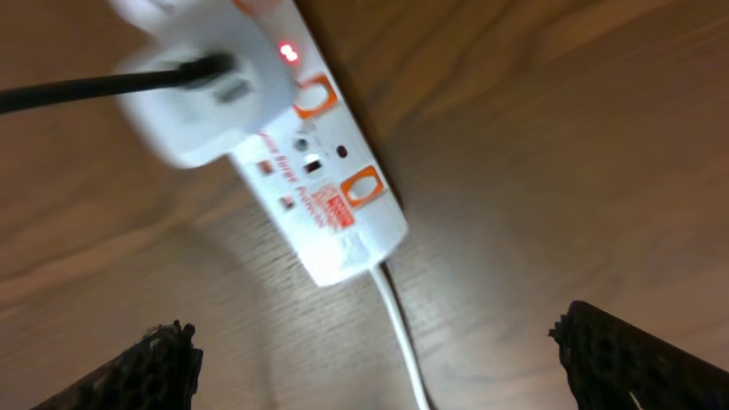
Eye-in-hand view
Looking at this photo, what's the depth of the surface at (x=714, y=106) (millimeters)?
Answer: I'd say 226 millimeters.
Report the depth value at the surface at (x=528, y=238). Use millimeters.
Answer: About 255 millimeters from the camera.
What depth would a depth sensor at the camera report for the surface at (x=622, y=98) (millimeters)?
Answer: Its depth is about 222 millimeters.
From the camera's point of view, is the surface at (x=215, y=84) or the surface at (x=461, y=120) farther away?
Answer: It would be the surface at (x=461, y=120).
